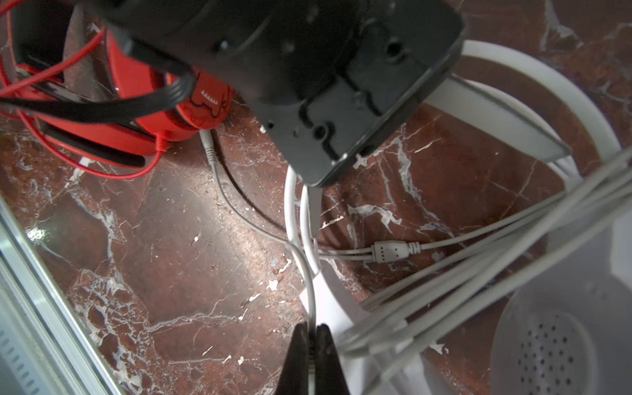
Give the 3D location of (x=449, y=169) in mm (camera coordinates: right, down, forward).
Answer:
(98, -19, 176)

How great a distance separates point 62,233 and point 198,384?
0.688 feet

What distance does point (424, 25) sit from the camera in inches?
2.81

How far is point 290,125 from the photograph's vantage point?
87 mm

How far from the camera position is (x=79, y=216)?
0.773 feet

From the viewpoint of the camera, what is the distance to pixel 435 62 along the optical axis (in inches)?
2.78

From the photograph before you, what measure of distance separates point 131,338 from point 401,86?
0.33m

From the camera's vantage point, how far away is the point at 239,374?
221 mm

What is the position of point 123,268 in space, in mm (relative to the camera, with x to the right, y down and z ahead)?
(-199, 68, 232)

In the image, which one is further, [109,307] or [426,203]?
[109,307]

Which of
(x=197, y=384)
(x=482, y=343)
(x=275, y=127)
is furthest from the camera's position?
(x=197, y=384)

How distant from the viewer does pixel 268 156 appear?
0.20 metres

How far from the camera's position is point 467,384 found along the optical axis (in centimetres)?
18.7

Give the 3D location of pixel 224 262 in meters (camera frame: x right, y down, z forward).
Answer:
(-0.085, 0.057, 0.213)

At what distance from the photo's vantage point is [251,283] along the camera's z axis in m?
0.21

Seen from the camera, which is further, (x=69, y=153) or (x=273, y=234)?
(x=69, y=153)

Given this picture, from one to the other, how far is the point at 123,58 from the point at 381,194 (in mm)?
176

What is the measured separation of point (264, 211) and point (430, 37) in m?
0.16

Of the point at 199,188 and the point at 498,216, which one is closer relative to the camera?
the point at 498,216

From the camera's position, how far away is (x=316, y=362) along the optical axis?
0.238 ft

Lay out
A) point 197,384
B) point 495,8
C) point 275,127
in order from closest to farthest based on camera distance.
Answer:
point 275,127
point 495,8
point 197,384

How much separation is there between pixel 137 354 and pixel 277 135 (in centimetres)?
29.2

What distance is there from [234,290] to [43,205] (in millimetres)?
232
